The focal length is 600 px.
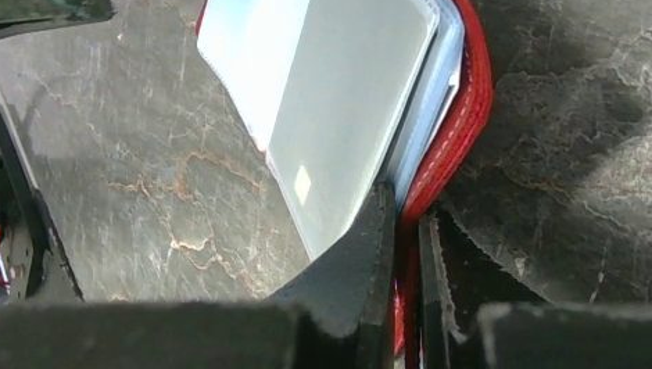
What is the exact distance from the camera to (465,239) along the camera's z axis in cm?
10.5

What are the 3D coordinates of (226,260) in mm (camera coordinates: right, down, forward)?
(-38, 29, 250)

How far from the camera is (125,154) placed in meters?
0.334

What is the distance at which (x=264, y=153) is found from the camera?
210mm

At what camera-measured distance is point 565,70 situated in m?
0.124

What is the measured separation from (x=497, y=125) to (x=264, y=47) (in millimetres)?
96

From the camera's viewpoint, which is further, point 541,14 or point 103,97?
point 103,97

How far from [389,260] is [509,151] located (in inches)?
2.07

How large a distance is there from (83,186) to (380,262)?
33.1 cm

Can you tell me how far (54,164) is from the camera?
1.441 feet

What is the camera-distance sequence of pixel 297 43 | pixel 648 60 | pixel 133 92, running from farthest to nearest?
pixel 133 92 > pixel 297 43 > pixel 648 60

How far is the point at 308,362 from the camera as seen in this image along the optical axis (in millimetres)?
44

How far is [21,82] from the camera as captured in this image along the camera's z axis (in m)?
0.508

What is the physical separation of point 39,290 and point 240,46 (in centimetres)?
32.2

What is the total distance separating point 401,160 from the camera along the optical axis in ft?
0.434

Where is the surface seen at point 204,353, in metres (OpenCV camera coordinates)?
(-0.006, 0.009, 0.035)

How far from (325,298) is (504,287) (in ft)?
0.082

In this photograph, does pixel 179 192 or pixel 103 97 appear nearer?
pixel 179 192

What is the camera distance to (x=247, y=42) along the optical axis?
0.714ft

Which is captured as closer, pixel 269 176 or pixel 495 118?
pixel 495 118

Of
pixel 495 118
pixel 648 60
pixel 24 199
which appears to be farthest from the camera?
pixel 24 199

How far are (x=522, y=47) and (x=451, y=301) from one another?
0.253ft

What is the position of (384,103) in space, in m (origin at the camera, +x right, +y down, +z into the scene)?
(0.014, -0.019, 0.139)
